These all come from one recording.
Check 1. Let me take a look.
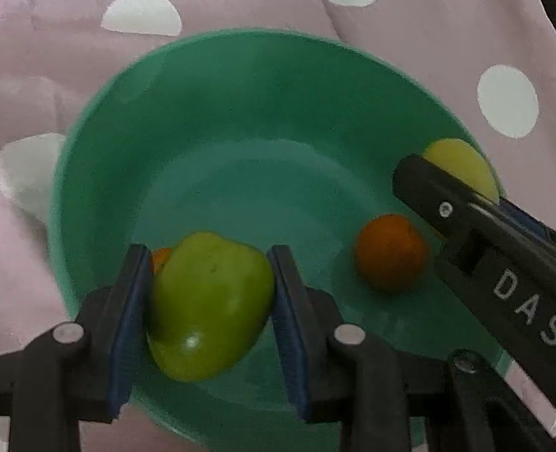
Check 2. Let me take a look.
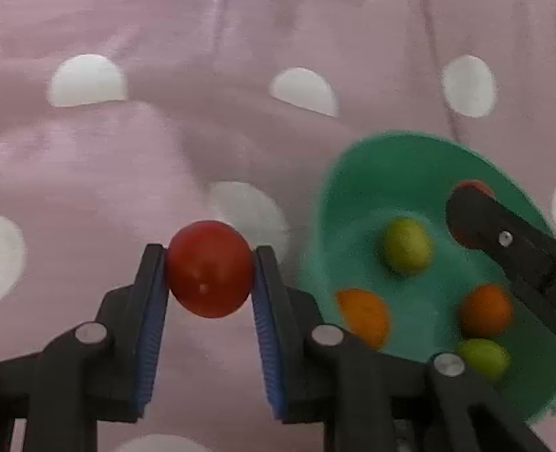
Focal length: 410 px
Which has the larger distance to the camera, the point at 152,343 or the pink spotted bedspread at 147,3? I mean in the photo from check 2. the pink spotted bedspread at 147,3
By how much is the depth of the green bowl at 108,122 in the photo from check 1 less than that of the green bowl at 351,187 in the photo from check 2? 4.4 inches
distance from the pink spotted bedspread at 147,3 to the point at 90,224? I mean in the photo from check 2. 7.3 inches
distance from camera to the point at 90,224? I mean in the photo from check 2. 9.7 inches
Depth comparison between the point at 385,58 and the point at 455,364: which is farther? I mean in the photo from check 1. the point at 385,58
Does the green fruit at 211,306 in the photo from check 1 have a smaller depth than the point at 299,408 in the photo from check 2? no
